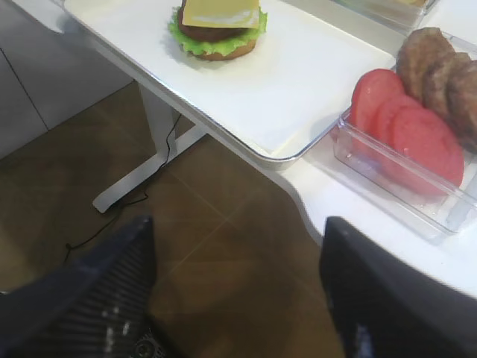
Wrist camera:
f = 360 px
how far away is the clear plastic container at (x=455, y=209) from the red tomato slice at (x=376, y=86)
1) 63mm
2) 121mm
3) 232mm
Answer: 2)
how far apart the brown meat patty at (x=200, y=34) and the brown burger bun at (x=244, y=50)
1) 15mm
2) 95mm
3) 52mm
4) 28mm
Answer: 3)
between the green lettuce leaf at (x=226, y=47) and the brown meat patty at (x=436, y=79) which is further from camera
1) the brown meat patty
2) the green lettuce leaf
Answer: 2)
